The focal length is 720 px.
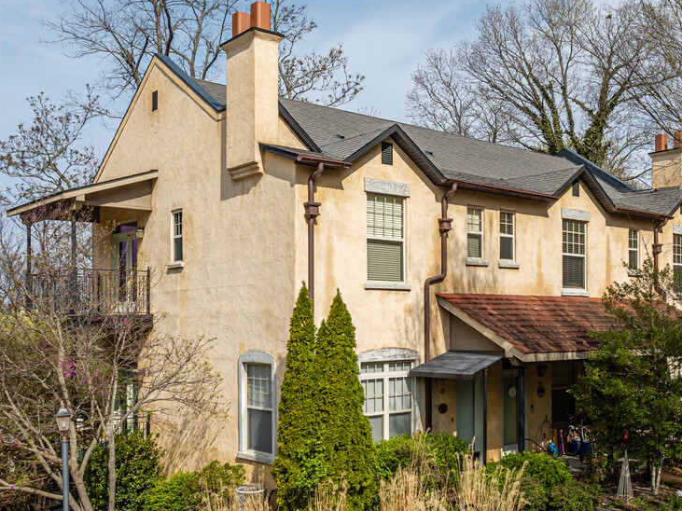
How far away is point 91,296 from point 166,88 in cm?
583

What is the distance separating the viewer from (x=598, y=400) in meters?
14.1

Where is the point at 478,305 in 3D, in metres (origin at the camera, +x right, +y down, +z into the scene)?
(2.94, 1.07, 15.19)

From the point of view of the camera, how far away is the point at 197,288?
51.3ft

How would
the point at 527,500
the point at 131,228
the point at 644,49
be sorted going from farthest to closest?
the point at 131,228
the point at 527,500
the point at 644,49

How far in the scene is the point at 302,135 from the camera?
1408cm

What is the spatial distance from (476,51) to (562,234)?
24.6m

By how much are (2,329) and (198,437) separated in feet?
15.4

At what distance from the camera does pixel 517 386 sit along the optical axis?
1609 centimetres

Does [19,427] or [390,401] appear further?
[390,401]

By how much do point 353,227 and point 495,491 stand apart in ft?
18.9

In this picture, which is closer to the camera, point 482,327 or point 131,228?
point 482,327

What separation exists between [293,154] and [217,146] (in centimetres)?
295

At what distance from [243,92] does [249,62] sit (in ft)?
1.88

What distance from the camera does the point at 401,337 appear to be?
14.5m

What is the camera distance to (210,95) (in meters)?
15.5

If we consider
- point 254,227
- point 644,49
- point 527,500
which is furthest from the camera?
point 254,227

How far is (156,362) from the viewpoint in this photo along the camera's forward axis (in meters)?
15.9

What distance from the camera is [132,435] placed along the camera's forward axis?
14840 mm

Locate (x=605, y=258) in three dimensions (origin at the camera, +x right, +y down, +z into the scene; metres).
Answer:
(7.15, 0.09, 19.12)

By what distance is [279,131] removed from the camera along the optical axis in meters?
14.3

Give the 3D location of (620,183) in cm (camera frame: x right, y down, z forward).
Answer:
(911, -235, 2314)
